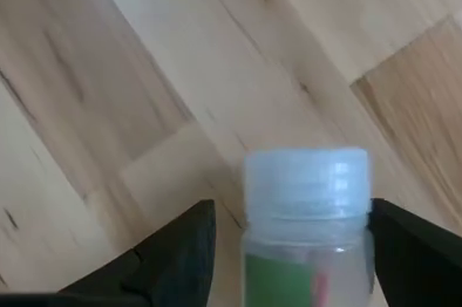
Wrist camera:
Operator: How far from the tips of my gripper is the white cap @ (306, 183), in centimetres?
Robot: 1.5
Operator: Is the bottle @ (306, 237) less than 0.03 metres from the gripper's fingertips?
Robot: yes
